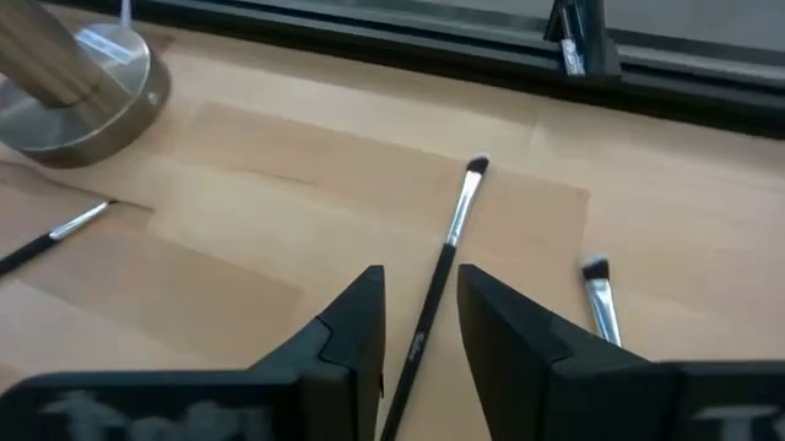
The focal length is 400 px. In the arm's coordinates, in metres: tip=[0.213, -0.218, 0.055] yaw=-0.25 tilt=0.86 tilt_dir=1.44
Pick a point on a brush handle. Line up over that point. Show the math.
Brush handle: at (438, 275)
Spot straight below the gripper: (438, 336)
Error right in the image ≈ 0.001 m
Error up in the image ≈ 0.027 m
Image right, in the arm's axes = (cos(yaw), sin(yaw)) = (cos(-0.25), sin(-0.25)) = (0.969, -0.247)
Image up, in the arm's axes = (-sin(yaw), cos(yaw)) = (0.247, 0.969)
Move = error right * image right + error up * image up = 0.001 * (0.969, -0.247) + 0.027 * (0.247, 0.969) = (0.008, 0.026) m
Target = tip + move = (0.213, -0.218) + (0.008, 0.026) = (0.221, -0.192) m
Length of the move = sqrt(0.008^2 + 0.026^2) = 0.027 m
Lined up before moving (within 0.02 m)? 0.027 >= 0.02, so no
